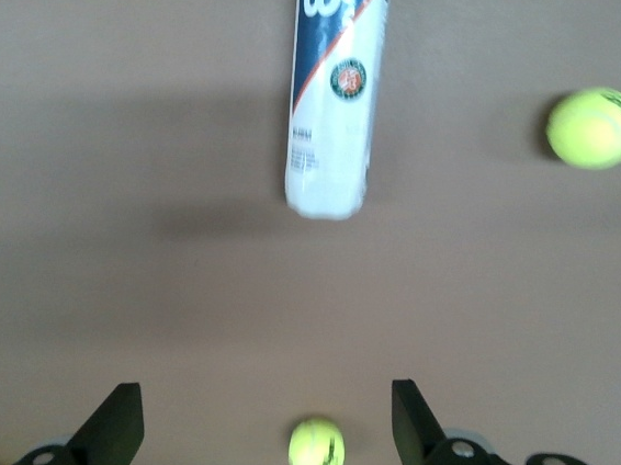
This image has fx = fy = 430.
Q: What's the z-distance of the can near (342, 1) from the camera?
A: approx. 31cm
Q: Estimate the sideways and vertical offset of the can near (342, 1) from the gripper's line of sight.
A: 5cm right; 21cm up
